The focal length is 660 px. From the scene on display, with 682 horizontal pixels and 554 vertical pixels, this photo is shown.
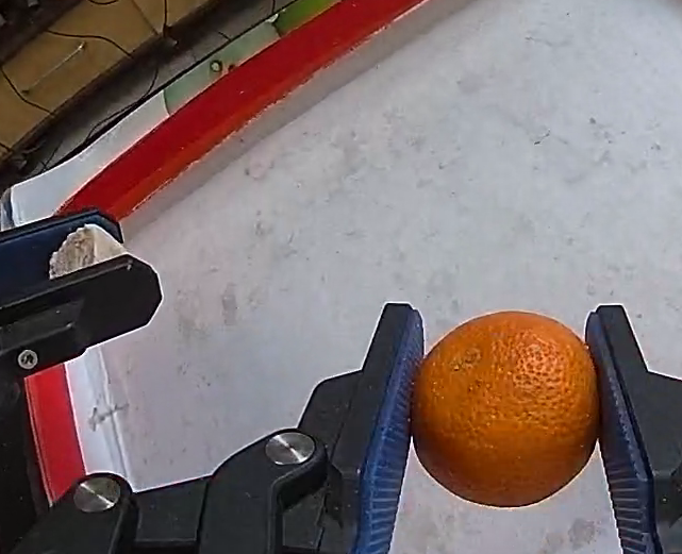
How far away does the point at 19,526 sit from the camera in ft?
0.72

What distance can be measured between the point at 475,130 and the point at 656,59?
69 millimetres

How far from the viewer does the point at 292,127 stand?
0.830 ft

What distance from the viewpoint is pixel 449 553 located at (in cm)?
16.1

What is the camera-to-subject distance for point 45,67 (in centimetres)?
158.8

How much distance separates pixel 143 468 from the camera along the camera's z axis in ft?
0.70

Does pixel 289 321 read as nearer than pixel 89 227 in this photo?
No

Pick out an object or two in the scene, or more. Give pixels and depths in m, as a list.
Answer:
- orange (506, 407): 0.100 m

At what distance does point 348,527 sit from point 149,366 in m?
0.17

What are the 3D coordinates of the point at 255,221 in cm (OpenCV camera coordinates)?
(-3.1, -1.9, 23.8)

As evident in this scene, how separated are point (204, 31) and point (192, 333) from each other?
1.66m

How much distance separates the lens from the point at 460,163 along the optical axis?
0.21 m

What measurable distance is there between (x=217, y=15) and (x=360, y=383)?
1.76 m

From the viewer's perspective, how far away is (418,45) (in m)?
0.25

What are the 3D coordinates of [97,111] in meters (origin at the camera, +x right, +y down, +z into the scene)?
(-0.720, -0.437, 1.763)

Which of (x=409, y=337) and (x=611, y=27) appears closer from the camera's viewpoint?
(x=409, y=337)

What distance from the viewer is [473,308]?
0.615ft

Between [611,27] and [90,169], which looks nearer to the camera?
[611,27]
